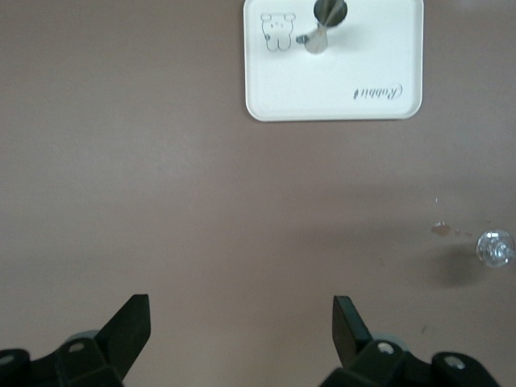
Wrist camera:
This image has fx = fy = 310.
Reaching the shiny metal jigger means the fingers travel 10.9 cm right, 29.7 cm up and 29.9 cm forward.
